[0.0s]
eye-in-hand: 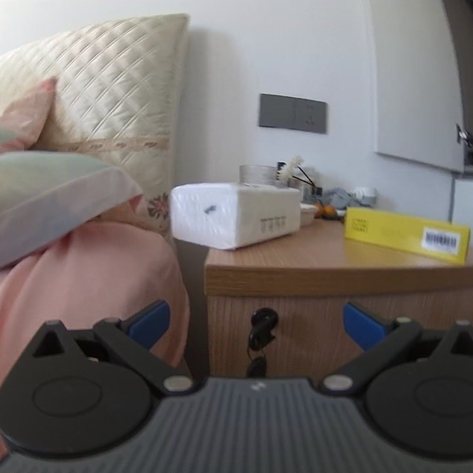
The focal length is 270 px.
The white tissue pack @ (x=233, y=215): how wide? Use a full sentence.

A gripper closing on the white tissue pack @ (x=233, y=215) needs an opening of about 2.2 inches.

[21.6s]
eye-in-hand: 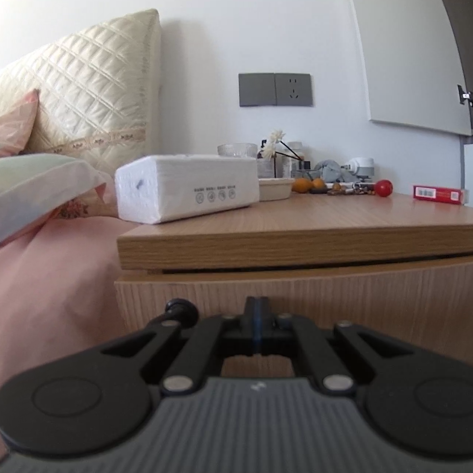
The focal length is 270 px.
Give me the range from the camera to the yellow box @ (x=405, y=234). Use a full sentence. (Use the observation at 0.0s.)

The camera is separated from the yellow box @ (x=405, y=234) by 11.0 inches.

